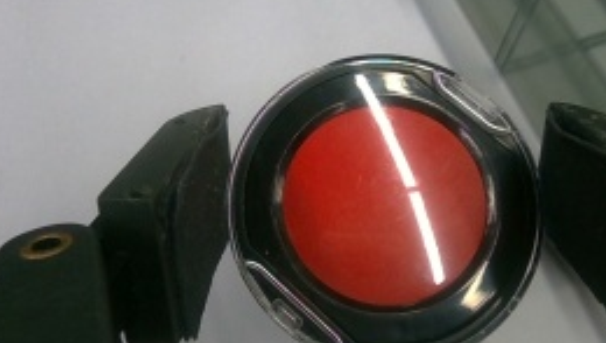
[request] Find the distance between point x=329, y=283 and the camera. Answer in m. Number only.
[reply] 0.087
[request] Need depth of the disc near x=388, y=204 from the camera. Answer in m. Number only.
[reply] 0.090
